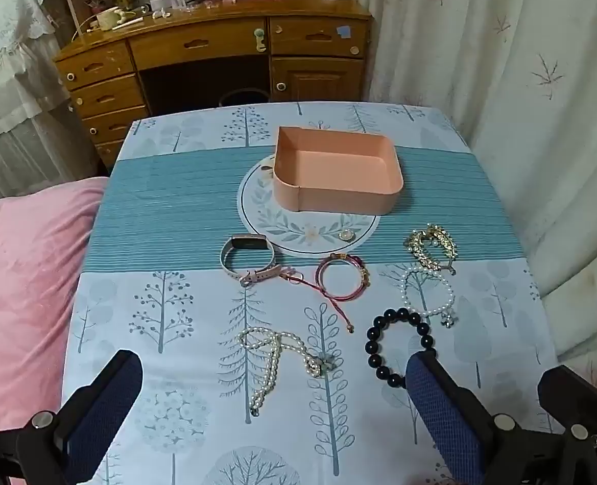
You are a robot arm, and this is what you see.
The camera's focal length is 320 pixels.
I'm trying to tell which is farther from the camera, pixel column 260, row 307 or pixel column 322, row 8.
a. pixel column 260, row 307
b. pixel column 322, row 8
b
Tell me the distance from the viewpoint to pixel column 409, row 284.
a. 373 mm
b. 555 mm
a
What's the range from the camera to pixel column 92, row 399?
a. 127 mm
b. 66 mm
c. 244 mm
b
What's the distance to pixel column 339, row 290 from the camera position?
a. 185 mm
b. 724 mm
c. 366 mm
c
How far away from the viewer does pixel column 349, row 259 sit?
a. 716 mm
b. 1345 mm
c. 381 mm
c
